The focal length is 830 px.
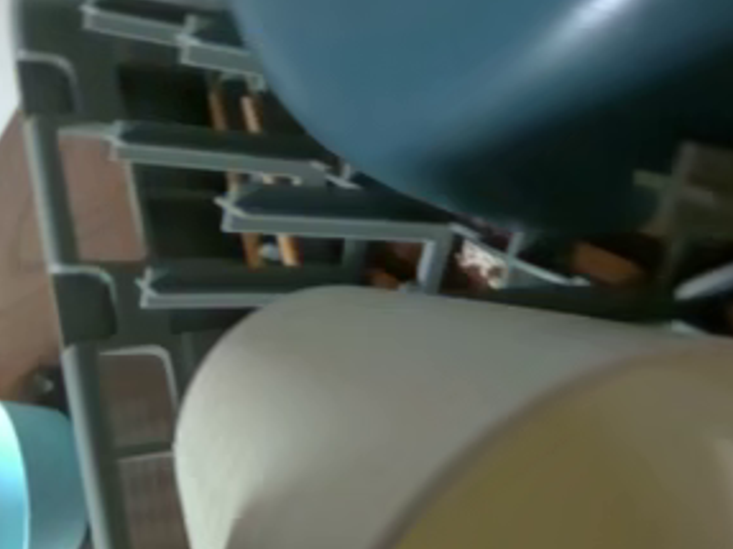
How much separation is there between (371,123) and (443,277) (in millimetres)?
112

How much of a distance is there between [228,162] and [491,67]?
16.0cm

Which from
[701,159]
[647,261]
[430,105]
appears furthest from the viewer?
[647,261]

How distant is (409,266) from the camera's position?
11.43 inches

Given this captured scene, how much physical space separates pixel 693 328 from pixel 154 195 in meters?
0.20

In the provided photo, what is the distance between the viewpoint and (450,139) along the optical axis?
15.5 cm

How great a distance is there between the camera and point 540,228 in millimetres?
177

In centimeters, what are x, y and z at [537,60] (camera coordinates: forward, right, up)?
(13.5, 2.6, 3.3)

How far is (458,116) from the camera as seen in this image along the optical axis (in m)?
0.15

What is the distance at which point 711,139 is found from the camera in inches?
5.44

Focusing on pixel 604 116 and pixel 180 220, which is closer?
pixel 604 116

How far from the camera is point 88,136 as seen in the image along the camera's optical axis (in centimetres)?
31.4

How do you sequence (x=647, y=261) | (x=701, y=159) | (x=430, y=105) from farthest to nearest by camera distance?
(x=647, y=261), (x=430, y=105), (x=701, y=159)

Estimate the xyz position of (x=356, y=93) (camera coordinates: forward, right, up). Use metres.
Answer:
(0.168, -0.003, 0.036)

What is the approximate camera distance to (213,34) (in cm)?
23.4

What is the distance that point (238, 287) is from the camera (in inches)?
10.40

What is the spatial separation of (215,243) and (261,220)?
0.384 ft

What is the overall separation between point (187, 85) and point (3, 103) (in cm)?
31.8

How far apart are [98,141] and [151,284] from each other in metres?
0.11

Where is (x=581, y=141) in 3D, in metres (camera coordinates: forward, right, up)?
(0.143, 0.034, 0.022)

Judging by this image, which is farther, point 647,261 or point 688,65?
point 647,261

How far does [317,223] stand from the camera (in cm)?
22.5

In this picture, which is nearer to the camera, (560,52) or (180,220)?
(560,52)
